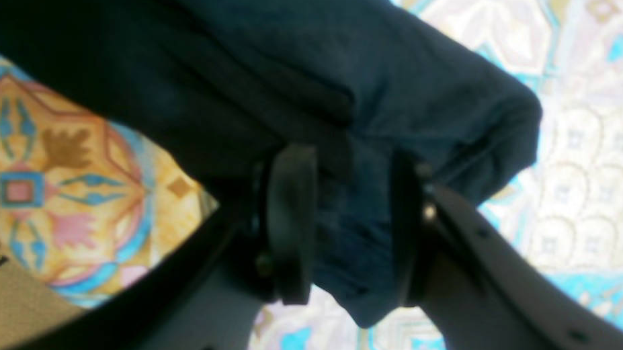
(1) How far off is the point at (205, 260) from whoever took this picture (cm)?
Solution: 7.4cm, roughly.
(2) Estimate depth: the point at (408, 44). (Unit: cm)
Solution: It's 13.7cm away.
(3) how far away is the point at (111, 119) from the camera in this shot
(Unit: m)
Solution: 0.142m or so.
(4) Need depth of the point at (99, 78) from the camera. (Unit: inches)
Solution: Maybe 5.3in.
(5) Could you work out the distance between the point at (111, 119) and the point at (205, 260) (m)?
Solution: Straight line: 0.092m.
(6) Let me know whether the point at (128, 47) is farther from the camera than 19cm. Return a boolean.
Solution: False
